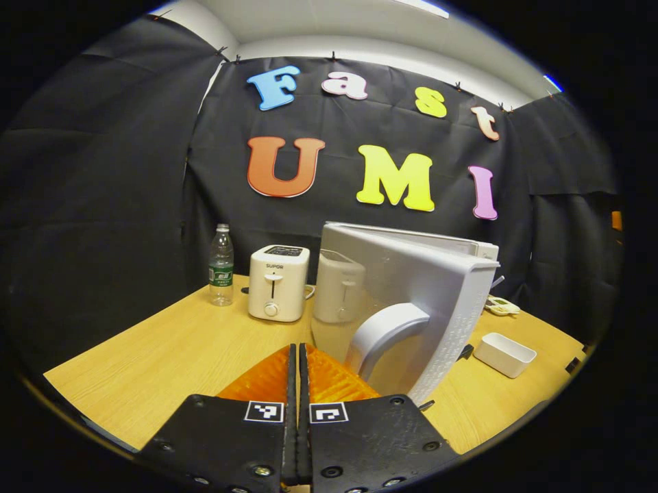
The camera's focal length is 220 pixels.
Of the spot at (x=435, y=170) and the spot at (x=212, y=260), which lies nearer to the camera?
Answer:
spot at (x=212, y=260)
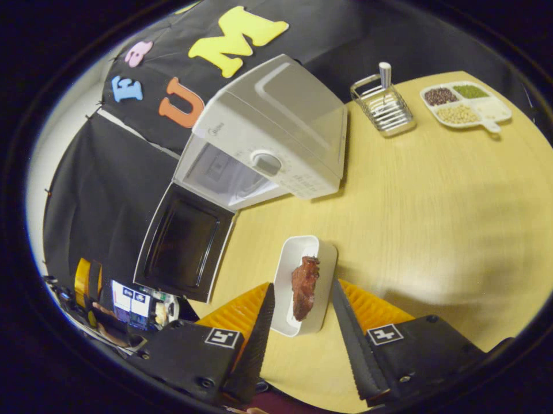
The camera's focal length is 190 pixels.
Of the spot at (x=346, y=184) and the spot at (x=321, y=341), which lies nearer to the camera?
Answer:
spot at (x=321, y=341)
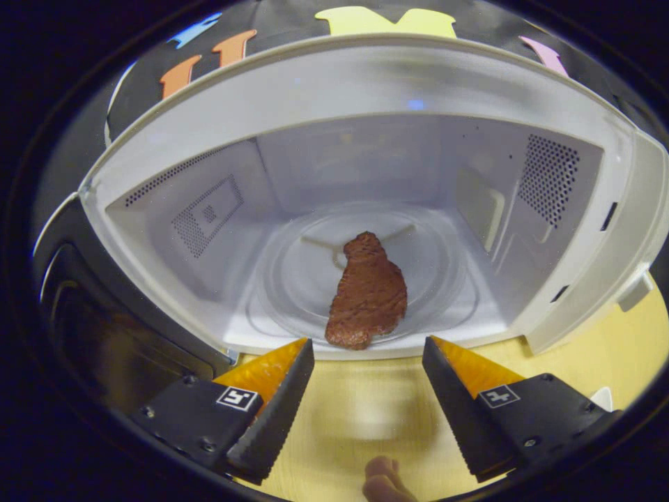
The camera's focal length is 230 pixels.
Of the spot at (x=382, y=298) and the spot at (x=324, y=221), which lies nearer to the camera?
Answer:
spot at (x=382, y=298)
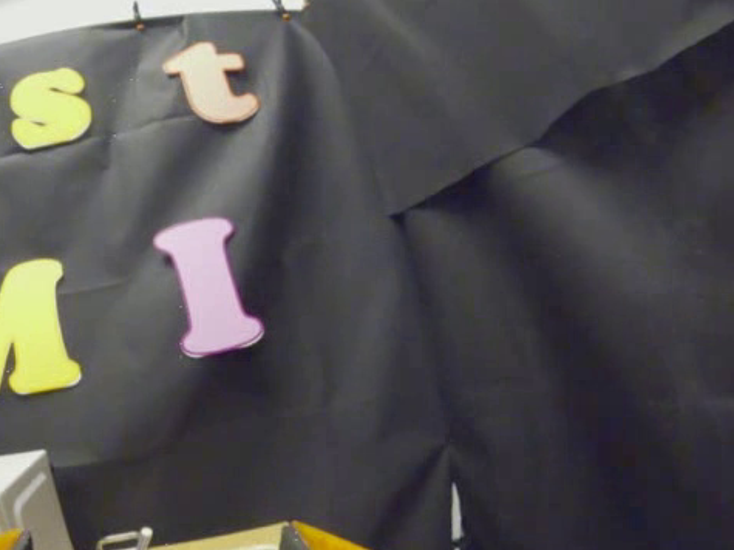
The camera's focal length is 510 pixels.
Of the spot at (x=10, y=442) and the spot at (x=40, y=67), which lies nearer to the camera?
Answer:
spot at (x=10, y=442)
